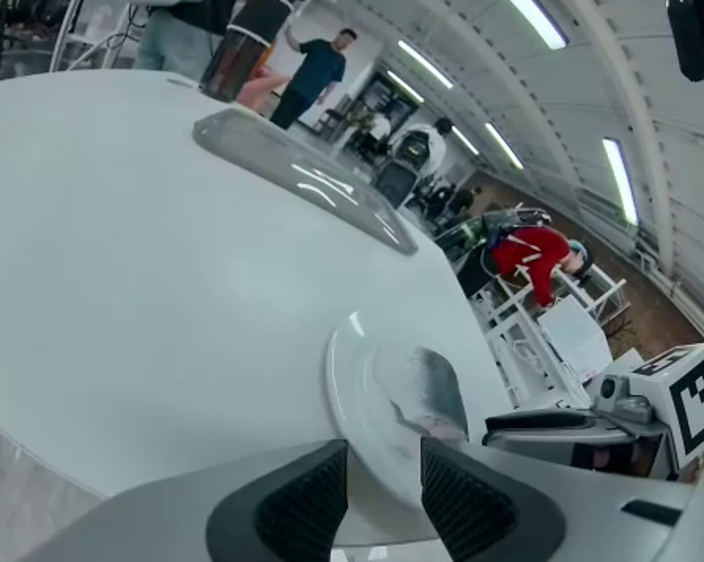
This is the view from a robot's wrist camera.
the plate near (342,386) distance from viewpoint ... 12.2 cm
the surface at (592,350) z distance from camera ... 77.4 cm
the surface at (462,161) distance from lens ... 473.3 cm
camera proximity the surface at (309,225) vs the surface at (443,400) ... the surface at (443,400)
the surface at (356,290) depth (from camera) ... 21.3 cm
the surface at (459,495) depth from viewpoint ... 5.7 cm
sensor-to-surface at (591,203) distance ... 277.5 cm
